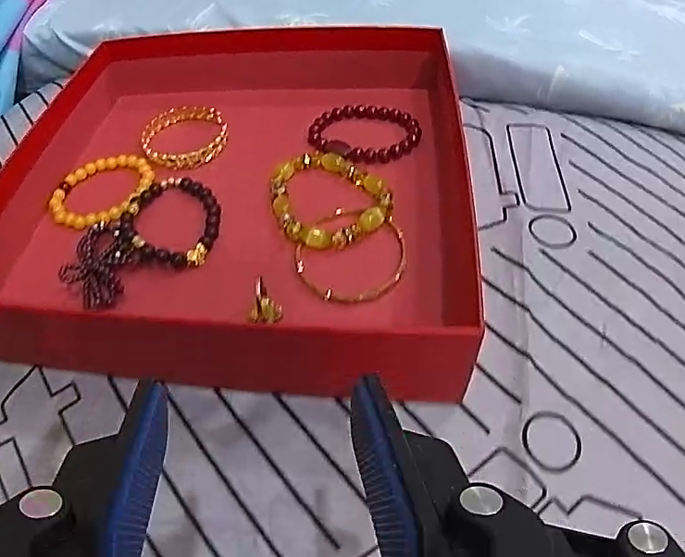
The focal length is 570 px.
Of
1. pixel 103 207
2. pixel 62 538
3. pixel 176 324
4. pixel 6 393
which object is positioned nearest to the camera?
pixel 62 538

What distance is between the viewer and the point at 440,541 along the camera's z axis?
0.078 metres

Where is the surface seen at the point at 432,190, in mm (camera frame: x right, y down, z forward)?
(50, -48, 310)

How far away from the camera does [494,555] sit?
71 millimetres

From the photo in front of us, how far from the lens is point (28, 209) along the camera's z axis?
290mm

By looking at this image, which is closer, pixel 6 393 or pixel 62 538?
pixel 62 538

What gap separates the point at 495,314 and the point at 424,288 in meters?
0.035

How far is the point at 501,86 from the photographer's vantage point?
1.174ft

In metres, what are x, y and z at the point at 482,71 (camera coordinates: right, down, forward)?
(0.096, -0.135, 0.357)

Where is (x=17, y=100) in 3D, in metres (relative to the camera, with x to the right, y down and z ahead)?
(-0.300, -0.167, 0.455)

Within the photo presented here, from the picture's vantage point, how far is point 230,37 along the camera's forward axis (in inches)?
13.95

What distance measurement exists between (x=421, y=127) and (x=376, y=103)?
0.130ft

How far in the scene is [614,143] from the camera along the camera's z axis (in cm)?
33.3

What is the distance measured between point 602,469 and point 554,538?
14.6 centimetres

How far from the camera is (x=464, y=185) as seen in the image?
249mm

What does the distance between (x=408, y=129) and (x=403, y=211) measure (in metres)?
0.068

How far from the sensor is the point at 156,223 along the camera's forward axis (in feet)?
0.982

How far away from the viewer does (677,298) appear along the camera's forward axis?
25.4cm

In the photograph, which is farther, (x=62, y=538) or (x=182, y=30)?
(x=182, y=30)

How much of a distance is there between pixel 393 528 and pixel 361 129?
294 mm

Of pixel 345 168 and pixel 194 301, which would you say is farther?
pixel 345 168

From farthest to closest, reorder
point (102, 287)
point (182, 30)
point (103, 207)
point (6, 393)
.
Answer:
point (182, 30) → point (103, 207) → point (102, 287) → point (6, 393)

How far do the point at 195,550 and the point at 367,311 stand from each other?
0.127m
